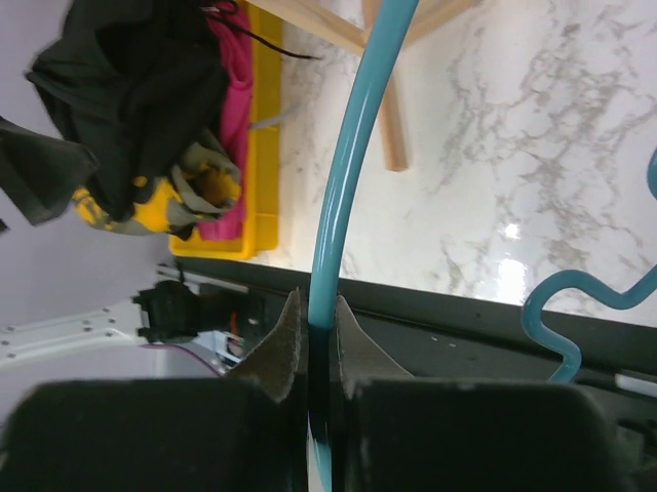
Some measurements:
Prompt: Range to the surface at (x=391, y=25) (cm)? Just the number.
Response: 8.4

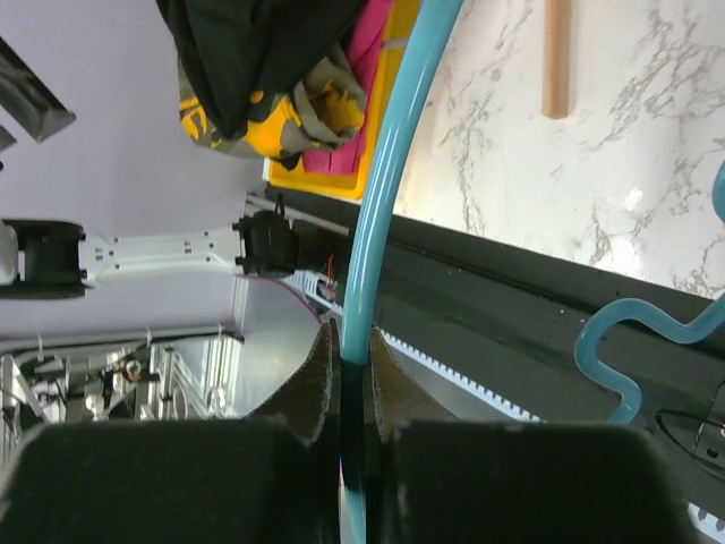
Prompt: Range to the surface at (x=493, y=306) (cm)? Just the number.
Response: 46.5

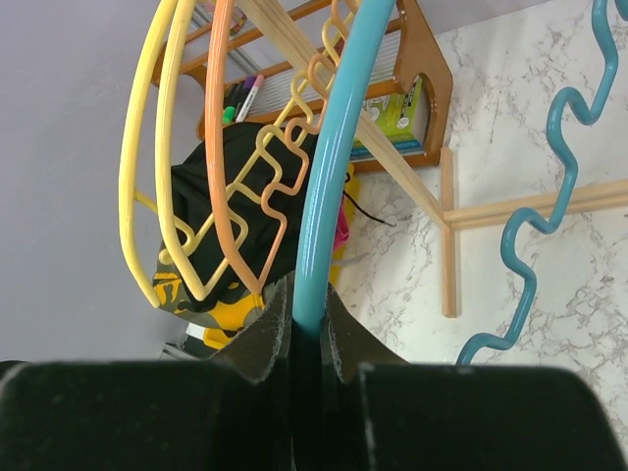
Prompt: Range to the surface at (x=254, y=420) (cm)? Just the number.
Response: 5.1

